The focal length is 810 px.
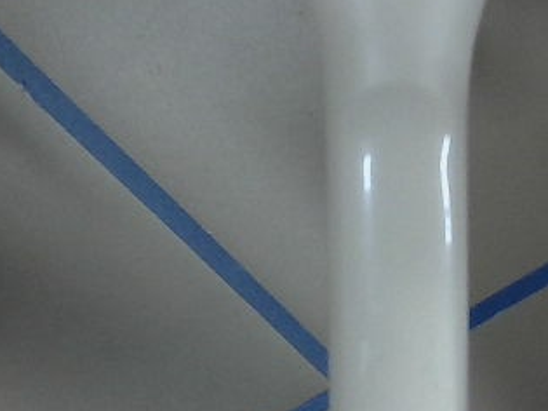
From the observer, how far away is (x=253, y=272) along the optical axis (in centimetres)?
31.1

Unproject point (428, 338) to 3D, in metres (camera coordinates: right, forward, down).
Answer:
(0.024, 0.127, 0.021)

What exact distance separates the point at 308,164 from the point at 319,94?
27mm

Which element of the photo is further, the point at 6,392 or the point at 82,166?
the point at 6,392

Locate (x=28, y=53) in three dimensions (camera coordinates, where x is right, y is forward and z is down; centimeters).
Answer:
(-7.9, 26.7, -5.0)

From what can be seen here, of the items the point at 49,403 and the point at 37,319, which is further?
the point at 49,403

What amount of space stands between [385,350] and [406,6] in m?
0.05

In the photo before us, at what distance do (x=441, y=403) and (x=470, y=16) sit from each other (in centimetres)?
6.1

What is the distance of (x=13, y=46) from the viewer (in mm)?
266

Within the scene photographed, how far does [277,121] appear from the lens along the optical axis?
0.28 metres

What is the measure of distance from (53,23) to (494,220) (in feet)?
0.55

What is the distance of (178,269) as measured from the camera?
12.24 inches

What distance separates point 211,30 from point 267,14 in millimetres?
19

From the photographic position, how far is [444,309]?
12.6cm

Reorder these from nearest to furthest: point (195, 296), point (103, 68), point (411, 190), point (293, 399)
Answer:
point (411, 190) < point (103, 68) < point (195, 296) < point (293, 399)

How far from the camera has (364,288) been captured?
0.13 meters

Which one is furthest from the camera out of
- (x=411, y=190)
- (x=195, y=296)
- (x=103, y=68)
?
(x=195, y=296)

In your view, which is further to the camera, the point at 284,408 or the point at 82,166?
the point at 284,408

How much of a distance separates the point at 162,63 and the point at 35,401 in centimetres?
16.8

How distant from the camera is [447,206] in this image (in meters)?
0.12

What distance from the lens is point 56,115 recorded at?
279 millimetres

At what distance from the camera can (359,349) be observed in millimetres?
129

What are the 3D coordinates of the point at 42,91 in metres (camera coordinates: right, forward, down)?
(-0.077, 0.274, -0.038)
